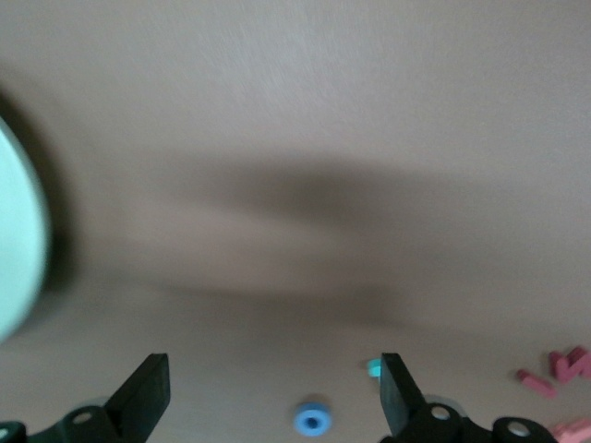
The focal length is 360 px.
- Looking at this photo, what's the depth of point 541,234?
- Looks like 22.5 cm.
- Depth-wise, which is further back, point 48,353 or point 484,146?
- Probably point 48,353.
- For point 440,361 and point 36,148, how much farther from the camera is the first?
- The gap is 4.2 cm.
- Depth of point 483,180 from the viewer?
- Roughly 21.6 cm from the viewpoint.
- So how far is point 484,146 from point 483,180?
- 2.0 cm
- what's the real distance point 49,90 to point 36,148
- Best guess: 3.5 cm.
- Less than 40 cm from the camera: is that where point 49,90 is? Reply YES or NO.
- YES
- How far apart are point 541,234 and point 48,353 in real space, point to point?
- Somewhere around 34.8 cm.
